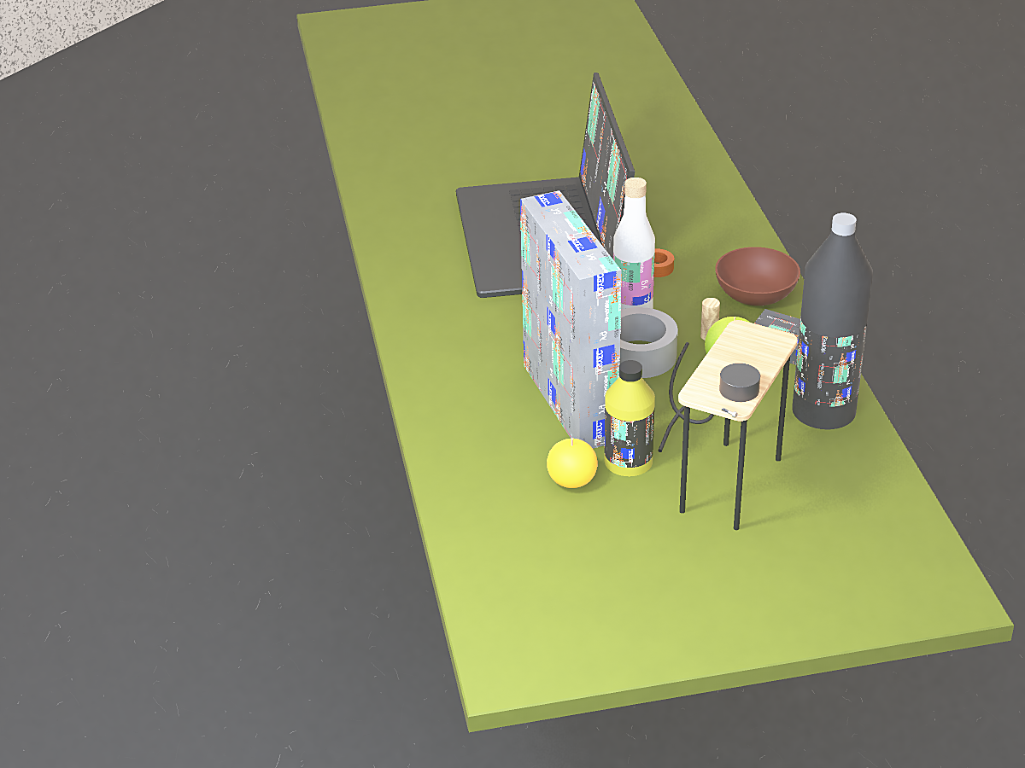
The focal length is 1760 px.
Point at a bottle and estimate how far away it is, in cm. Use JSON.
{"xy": [629, 422], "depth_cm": 228.6}
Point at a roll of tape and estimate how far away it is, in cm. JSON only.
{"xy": [652, 332], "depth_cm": 257.0}
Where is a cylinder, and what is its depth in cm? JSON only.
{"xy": [709, 315], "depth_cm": 255.1}
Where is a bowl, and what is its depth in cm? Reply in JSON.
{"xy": [757, 275], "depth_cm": 270.0}
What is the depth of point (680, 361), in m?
2.54
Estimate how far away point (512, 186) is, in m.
2.92
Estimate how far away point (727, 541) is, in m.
2.23
